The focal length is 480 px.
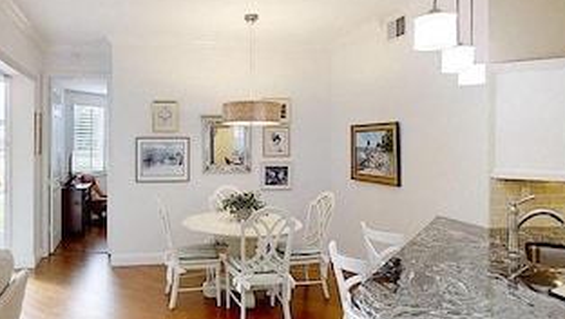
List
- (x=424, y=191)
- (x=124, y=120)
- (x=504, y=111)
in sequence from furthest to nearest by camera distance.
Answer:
1. (x=124, y=120)
2. (x=424, y=191)
3. (x=504, y=111)

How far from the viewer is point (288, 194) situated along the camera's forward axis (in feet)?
20.0

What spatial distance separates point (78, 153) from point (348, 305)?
704 cm

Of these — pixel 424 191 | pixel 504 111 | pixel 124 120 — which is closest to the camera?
pixel 504 111

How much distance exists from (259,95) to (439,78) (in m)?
2.26

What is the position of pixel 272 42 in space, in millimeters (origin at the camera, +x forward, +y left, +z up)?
(5774, 160, 1402)

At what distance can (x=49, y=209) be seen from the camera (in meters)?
5.89

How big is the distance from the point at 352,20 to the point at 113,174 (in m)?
3.11

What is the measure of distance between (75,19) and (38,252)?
2863 mm

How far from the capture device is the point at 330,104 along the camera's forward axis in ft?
20.4

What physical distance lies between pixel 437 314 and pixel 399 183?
9.97ft

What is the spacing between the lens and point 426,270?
255 cm

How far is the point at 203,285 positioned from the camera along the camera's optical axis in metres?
4.65

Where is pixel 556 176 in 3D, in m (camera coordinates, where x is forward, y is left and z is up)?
(3.54, -1.71, -0.10)

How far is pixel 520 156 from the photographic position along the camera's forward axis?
12.2 feet

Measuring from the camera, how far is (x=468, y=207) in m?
4.06

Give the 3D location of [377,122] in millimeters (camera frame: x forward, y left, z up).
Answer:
(5240, -919, 393)

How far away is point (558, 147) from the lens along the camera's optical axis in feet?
11.6

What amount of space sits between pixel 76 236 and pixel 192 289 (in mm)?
3284

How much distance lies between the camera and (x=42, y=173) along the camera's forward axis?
5.49 m

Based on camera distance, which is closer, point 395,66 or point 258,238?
point 258,238

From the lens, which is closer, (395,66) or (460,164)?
(460,164)

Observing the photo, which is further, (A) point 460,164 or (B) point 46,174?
(B) point 46,174
